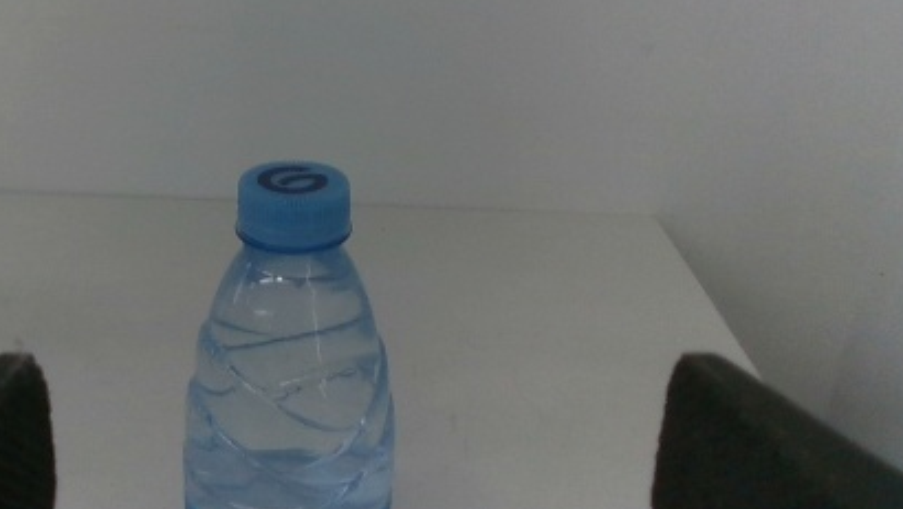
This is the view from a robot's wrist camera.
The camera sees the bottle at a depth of 270 mm.
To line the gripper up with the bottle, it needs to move 12 mm to the left.
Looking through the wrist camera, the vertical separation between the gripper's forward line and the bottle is 96 mm down.
